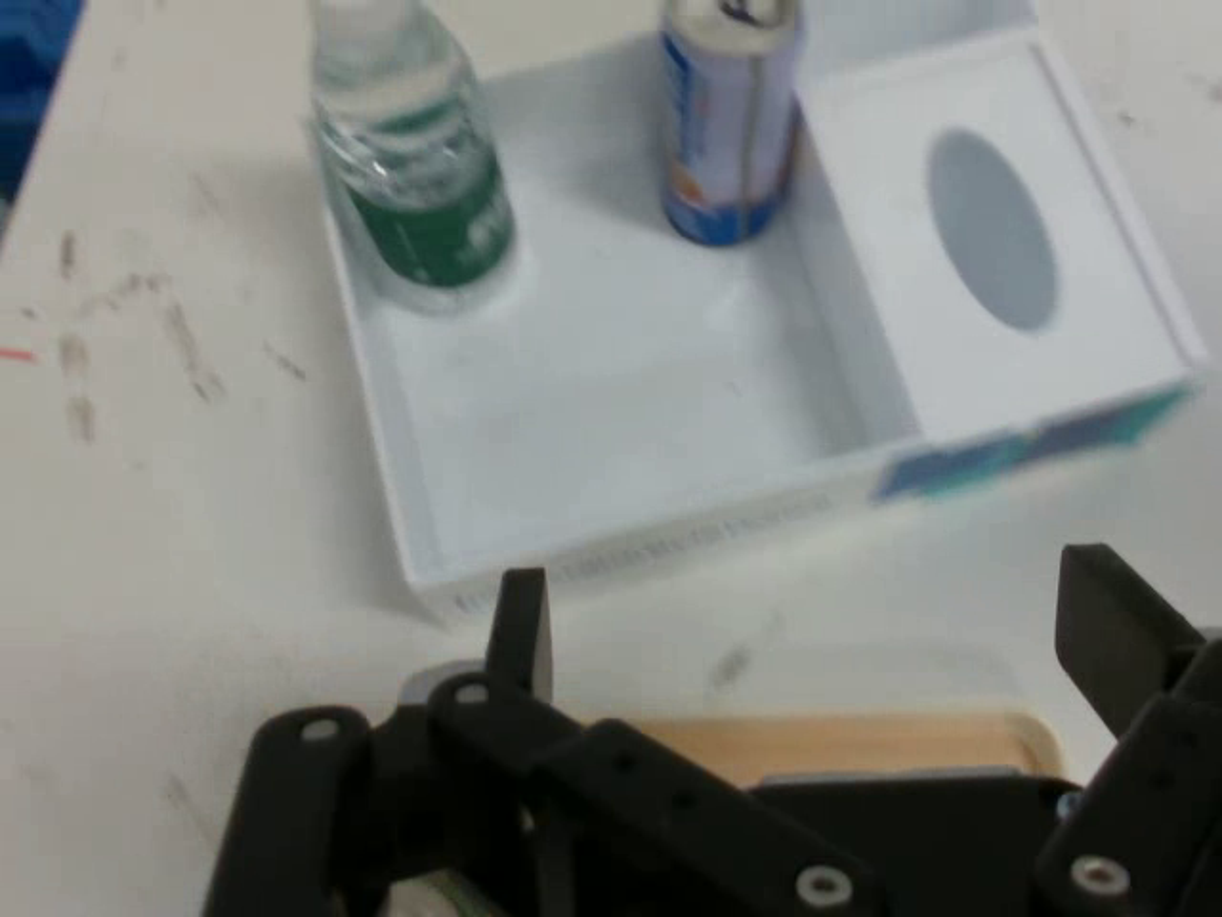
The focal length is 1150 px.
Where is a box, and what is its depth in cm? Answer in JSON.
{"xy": [631, 413], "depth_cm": 50.1}
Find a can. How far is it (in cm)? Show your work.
Pixel: (730, 115)
Endpoints: (665, 123), (799, 123)
Size in the image = 799 - 665 = 134 px
Real size ~ 5.5 cm
Depth = focal length * real size / size in the image = 1150 * 5.5 / 134 = 47.2 cm
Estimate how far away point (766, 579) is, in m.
0.478
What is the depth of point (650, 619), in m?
0.474
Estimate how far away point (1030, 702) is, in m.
0.459
